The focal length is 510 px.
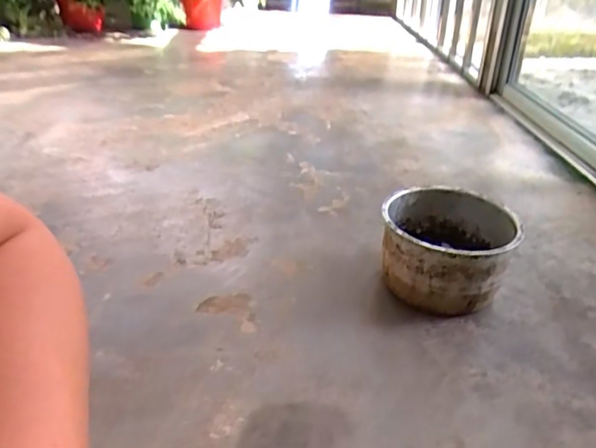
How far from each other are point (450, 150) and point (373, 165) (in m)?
0.232

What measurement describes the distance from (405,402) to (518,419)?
14.3 cm

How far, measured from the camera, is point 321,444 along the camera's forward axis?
2.000ft

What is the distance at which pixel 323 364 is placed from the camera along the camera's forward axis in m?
0.708

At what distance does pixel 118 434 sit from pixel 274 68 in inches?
68.35

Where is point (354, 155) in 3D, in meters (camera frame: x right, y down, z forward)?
(0.153, -0.186, 1.395)

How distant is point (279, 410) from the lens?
2.133 ft

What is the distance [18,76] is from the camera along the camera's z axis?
1.921m

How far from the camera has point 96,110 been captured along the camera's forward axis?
1.589m

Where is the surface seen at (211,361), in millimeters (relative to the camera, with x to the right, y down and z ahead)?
(-122, 193, 724)

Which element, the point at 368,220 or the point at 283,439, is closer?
the point at 283,439

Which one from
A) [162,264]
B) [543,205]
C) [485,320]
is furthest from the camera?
[543,205]

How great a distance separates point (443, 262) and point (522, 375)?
0.610 ft

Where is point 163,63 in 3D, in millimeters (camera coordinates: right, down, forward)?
(-606, -725, 2319)

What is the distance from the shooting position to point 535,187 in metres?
1.218

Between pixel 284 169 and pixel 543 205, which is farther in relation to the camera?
pixel 284 169

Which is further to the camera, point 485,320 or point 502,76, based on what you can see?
point 502,76

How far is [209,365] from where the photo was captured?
716 millimetres

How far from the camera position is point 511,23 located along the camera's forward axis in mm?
1711

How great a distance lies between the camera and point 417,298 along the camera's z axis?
78.9 cm

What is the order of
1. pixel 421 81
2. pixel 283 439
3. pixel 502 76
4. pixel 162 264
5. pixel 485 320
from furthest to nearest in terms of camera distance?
pixel 421 81 → pixel 502 76 → pixel 162 264 → pixel 485 320 → pixel 283 439

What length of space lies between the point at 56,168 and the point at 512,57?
148.0 centimetres

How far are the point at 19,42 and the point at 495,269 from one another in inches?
94.72
